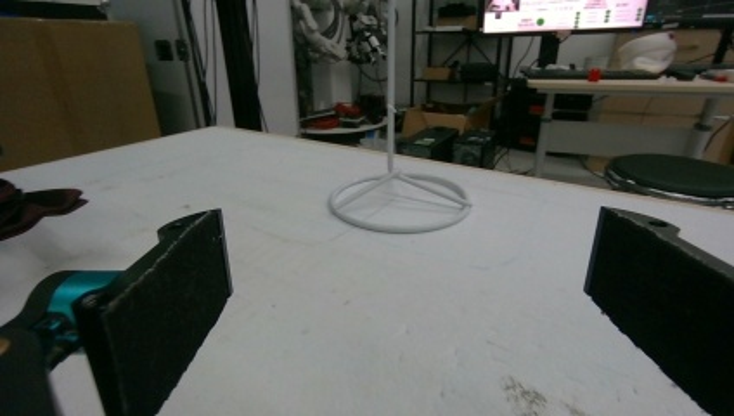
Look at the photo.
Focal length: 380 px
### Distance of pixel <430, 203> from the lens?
36.0 cm

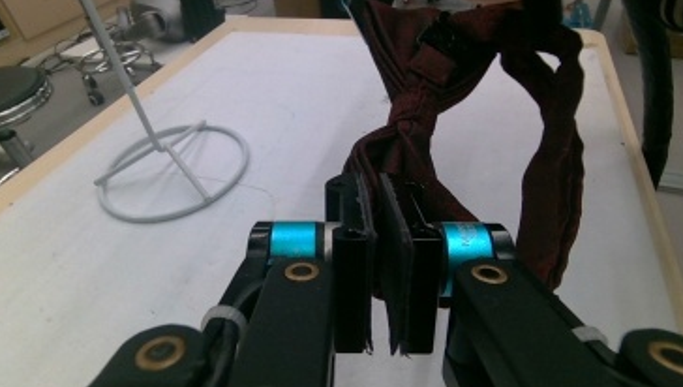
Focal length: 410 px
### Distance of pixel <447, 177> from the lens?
34.2 cm

